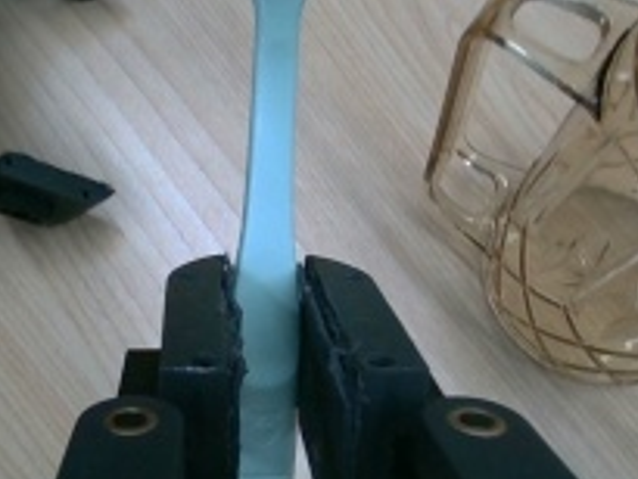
**Question:** Work out how far the toothbrush @ (269,209) is from the camera's viewpoint.
(a) 6 cm
(b) 10 cm
(c) 3 cm
**Answer:** (b) 10 cm

**Question:** what is distance of the surface at (602,113) to the camera
(a) 15 cm
(b) 8 cm
**Answer:** (a) 15 cm

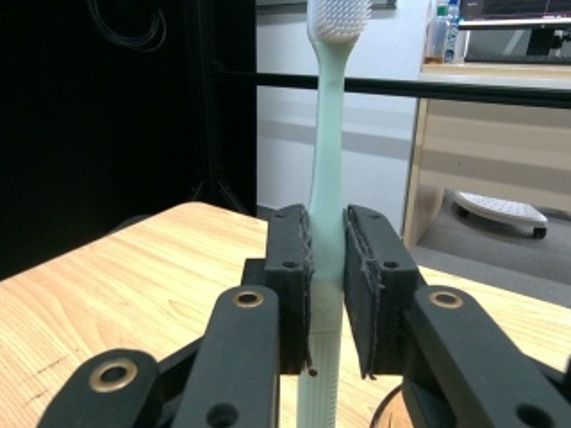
**Question:** Work out how far the pale green toothbrush @ (327,161) is from the camera's viewpoint.
(a) 18 cm
(b) 31 cm
(c) 6 cm
(d) 10 cm
**Answer:** (d) 10 cm

**Question:** what is distance of the surface at (20,143) to the camera
(a) 27 cm
(b) 58 cm
(c) 13 cm
(d) 122 cm
**Answer:** (d) 122 cm

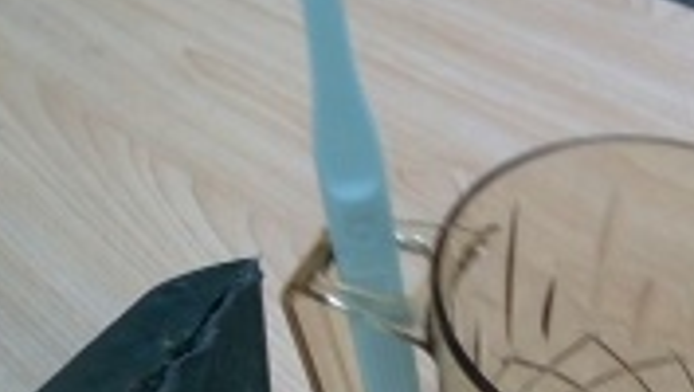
**Question:** Work out how far the light blue toothbrush @ (347,154) is from the camera's viewpoint.
(a) 29 cm
(b) 101 cm
(c) 15 cm
(d) 54 cm
**Answer:** (c) 15 cm

**Question:** what is distance of the surface at (319,331) to the camera
(a) 74 cm
(b) 36 cm
(c) 17 cm
**Answer:** (c) 17 cm

